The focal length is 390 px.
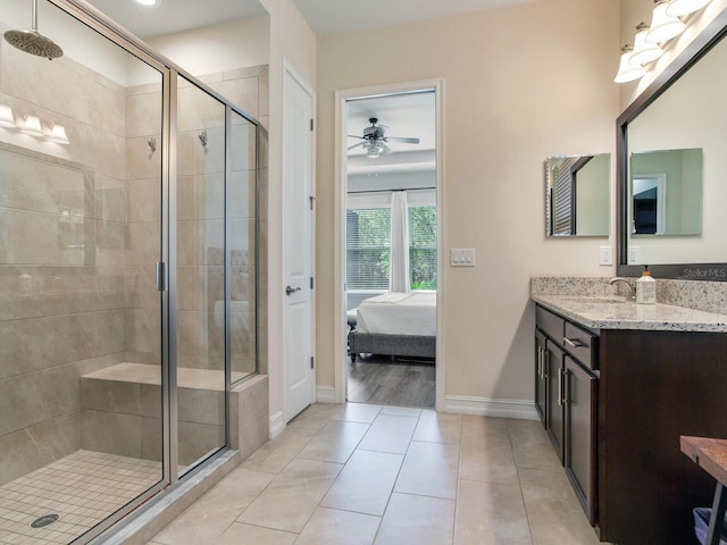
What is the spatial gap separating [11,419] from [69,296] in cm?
67

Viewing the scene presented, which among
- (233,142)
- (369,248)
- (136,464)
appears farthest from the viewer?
(369,248)

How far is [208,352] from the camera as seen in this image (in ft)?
7.48

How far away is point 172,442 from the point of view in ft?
6.00

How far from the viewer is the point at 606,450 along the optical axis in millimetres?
1425

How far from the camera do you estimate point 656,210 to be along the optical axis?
7.09 feet

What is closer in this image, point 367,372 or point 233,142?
point 233,142

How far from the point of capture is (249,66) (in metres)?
2.50

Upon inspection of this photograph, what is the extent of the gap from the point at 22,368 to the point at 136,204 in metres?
1.04

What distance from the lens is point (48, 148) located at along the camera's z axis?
2.15 metres

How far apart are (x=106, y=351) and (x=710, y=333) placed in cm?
297

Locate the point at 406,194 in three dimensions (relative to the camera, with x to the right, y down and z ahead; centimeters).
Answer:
(76, -138, 698)

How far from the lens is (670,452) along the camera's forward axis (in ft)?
4.50

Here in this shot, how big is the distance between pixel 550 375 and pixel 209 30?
3043 millimetres

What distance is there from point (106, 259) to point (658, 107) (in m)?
3.24

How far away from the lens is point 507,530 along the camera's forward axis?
1587 millimetres

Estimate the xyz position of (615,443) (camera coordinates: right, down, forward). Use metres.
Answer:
(0.91, 0.62, 1.42)

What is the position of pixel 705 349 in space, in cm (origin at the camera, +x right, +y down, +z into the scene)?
(117, 26, 134)

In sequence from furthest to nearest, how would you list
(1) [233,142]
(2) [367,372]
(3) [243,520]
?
(2) [367,372]
(1) [233,142]
(3) [243,520]

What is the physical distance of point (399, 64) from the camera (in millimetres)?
3006

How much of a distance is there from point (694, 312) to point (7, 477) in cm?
326

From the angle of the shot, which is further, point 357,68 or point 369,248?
point 369,248
